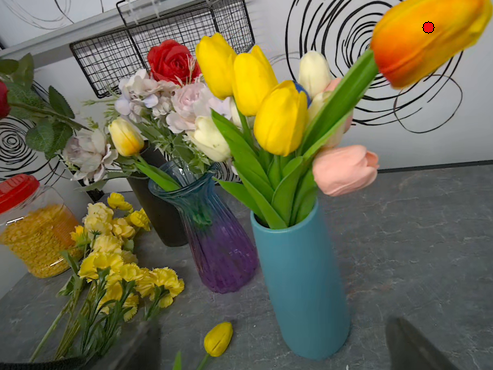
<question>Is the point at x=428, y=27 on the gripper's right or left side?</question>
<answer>right</answer>
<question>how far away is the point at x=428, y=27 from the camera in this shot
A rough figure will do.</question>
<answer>11 cm</answer>
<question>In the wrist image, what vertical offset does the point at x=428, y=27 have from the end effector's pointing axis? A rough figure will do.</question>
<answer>up: 9 cm</answer>
